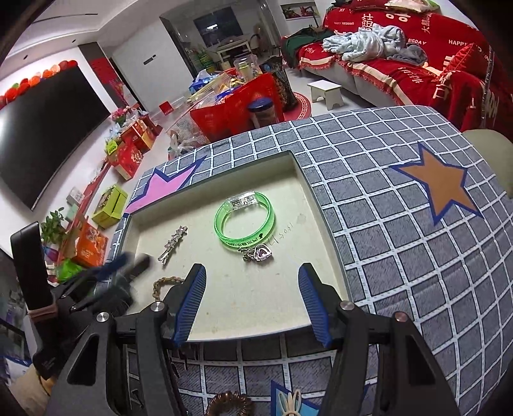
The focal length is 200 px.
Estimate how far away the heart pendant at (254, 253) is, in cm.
21.4
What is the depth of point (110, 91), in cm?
211.2
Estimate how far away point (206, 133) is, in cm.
70.2
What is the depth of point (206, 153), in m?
0.396
